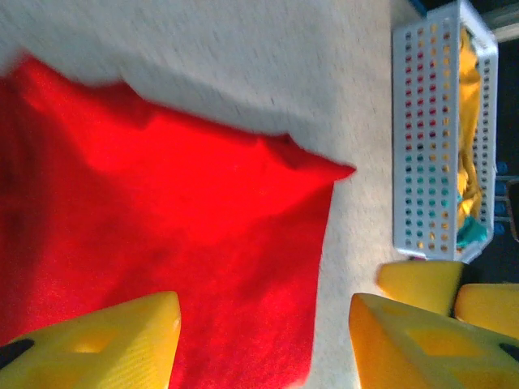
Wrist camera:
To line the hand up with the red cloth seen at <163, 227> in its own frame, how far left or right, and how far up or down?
5.6 centimeters to the left and 2.4 centimeters down
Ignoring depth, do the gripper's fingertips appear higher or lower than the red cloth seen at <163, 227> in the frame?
lower
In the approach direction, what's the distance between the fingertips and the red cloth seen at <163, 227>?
8.0 centimeters
